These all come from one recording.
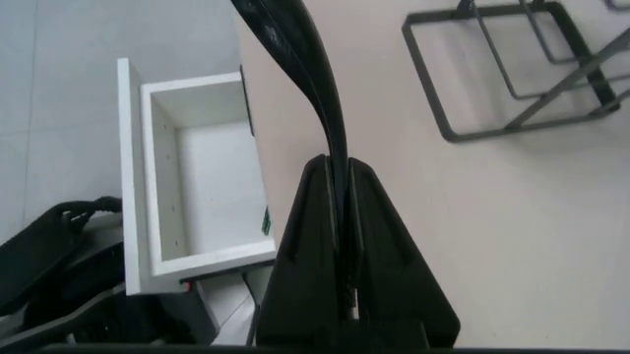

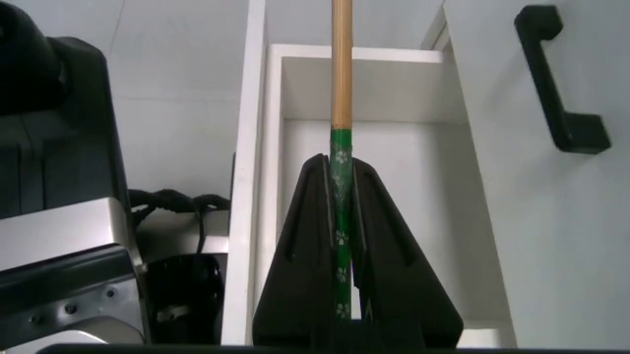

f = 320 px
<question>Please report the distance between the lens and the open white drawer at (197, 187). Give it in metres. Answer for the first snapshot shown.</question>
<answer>0.607</answer>
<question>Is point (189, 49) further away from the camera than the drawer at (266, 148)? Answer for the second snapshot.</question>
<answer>yes</answer>
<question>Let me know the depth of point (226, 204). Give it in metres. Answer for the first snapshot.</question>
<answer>0.596</answer>
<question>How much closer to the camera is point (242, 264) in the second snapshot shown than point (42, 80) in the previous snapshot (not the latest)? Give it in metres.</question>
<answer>0.749</answer>
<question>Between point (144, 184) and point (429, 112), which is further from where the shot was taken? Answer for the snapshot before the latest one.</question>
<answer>point (144, 184)</answer>
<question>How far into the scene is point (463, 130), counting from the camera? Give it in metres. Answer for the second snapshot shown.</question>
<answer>0.493</answer>
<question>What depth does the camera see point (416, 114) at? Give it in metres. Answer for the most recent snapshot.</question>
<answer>0.474</answer>
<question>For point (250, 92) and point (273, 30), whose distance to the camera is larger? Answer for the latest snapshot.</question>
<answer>point (273, 30)</answer>
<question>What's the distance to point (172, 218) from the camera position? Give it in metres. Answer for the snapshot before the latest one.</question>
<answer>0.532</answer>
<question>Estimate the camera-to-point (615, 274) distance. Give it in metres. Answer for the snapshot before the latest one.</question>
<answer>0.206</answer>
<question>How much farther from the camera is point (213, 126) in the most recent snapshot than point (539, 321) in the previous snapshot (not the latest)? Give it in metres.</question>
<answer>0.641</answer>
